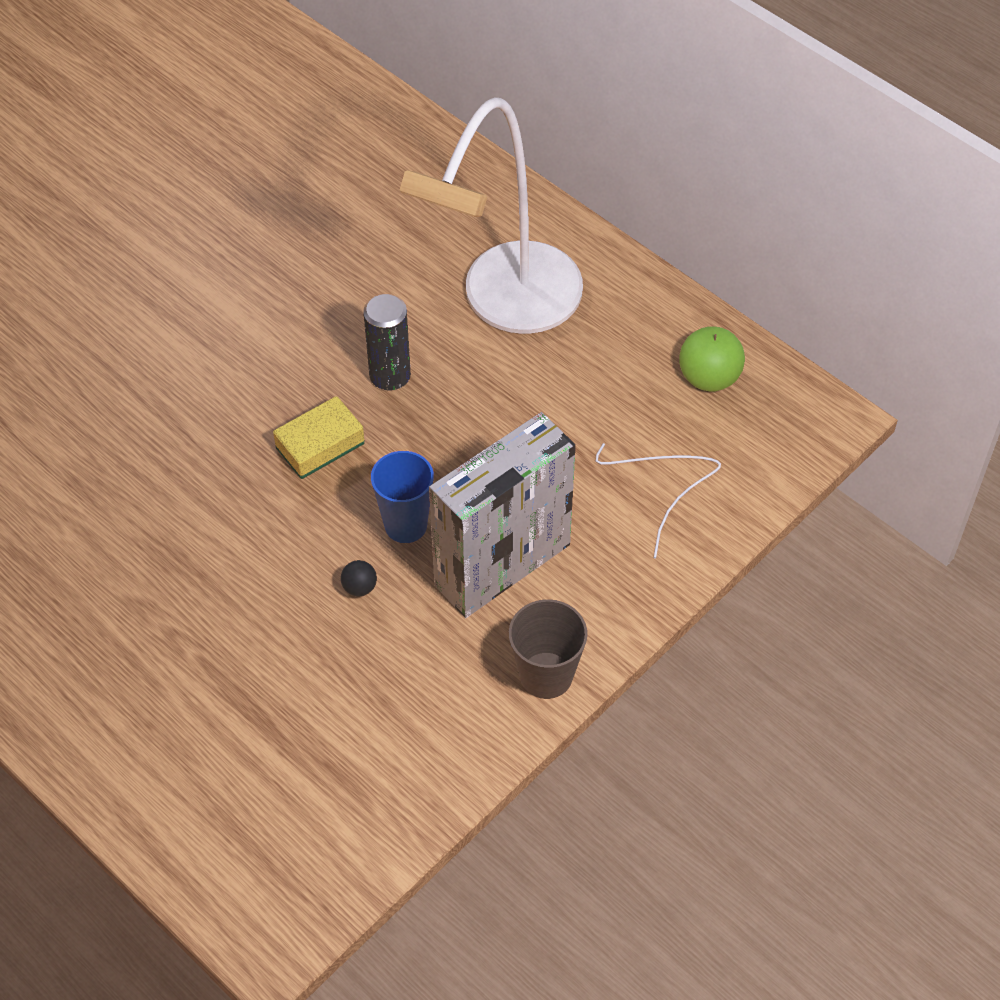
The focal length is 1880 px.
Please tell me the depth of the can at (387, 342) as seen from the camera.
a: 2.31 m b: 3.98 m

a

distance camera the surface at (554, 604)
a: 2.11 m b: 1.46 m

a

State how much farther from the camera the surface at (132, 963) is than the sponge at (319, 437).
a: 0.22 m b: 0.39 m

b

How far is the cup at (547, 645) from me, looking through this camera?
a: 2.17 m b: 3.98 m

a

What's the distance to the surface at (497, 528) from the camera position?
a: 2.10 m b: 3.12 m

a

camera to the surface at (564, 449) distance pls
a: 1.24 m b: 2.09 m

b

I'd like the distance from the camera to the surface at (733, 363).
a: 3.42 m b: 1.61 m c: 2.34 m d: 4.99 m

c

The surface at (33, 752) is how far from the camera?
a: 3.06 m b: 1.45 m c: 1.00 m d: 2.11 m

d

